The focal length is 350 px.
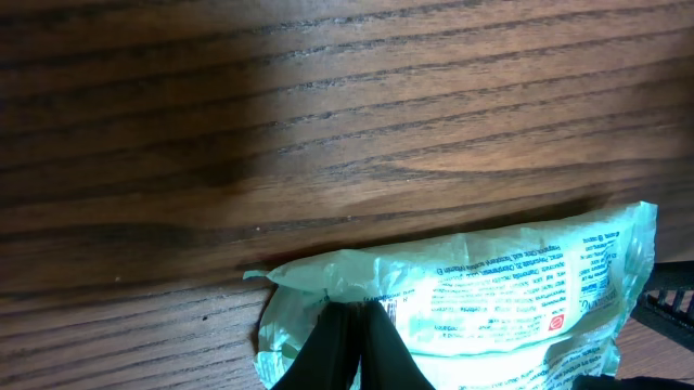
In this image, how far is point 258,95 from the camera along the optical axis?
3.08 inches

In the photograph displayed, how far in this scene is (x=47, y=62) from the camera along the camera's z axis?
64 mm

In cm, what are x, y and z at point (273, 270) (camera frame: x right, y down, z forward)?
(-2.0, 2.0, 9.5)

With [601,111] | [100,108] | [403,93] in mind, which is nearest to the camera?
[100,108]

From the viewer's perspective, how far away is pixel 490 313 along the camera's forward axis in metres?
0.102

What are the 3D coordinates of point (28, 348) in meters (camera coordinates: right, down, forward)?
(-0.075, 0.036, 0.082)

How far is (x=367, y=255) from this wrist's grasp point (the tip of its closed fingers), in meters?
0.019

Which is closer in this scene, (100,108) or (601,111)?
(100,108)

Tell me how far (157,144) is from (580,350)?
14.0 centimetres

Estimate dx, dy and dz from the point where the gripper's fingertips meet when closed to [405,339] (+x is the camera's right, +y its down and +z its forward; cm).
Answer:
(1.7, 0.6, 0.3)

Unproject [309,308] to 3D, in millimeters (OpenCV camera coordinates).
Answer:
(-10, 30, 94)

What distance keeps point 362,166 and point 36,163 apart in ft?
0.230

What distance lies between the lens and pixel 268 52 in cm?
7.6

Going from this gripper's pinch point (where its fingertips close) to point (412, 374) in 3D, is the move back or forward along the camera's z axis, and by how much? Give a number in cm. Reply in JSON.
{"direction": "back", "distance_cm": 3.7}

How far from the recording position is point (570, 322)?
11.2 cm

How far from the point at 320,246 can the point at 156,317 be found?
1.80 inches

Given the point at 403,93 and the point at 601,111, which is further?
the point at 601,111

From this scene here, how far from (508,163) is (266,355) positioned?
0.304 feet

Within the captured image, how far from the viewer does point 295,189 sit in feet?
0.293

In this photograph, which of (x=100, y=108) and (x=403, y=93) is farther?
(x=403, y=93)

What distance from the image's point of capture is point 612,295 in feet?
0.383

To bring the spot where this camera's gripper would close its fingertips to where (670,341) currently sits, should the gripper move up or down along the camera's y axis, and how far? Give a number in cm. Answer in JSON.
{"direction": "down", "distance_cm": 4.9}

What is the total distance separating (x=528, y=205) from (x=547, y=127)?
2.7 centimetres

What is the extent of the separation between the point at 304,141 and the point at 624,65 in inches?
4.14

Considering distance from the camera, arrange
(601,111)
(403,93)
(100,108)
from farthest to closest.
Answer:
(601,111) → (403,93) → (100,108)

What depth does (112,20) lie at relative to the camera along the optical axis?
65mm

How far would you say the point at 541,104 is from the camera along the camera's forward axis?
0.105 metres
